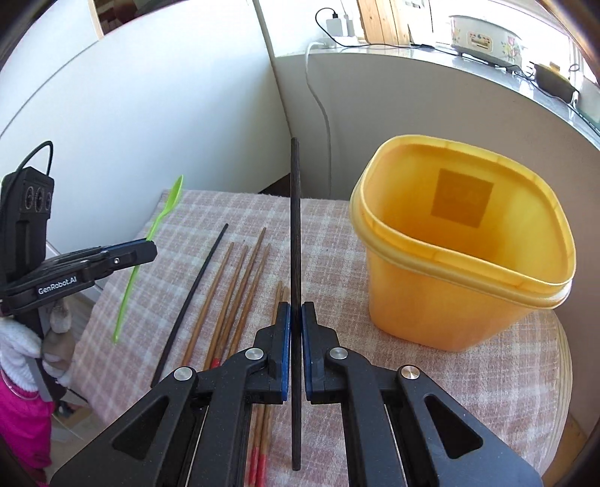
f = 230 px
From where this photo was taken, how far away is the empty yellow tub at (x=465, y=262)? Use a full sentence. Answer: Looking through the camera, the empty yellow tub at (x=465, y=262) is about 75 mm away.
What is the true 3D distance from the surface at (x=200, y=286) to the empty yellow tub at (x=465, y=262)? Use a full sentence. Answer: The empty yellow tub at (x=465, y=262) lies at a distance from the surface at (x=200, y=286) of about 271 mm.
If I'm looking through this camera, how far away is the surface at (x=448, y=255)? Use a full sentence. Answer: From the viewpoint of this photo, the surface at (x=448, y=255) is 78 mm away.
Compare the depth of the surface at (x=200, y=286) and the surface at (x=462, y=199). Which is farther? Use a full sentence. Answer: Seen from the camera, of the surface at (x=200, y=286) and the surface at (x=462, y=199) the further one is the surface at (x=200, y=286).
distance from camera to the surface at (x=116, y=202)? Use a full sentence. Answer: The depth of the surface at (x=116, y=202) is 349 mm.
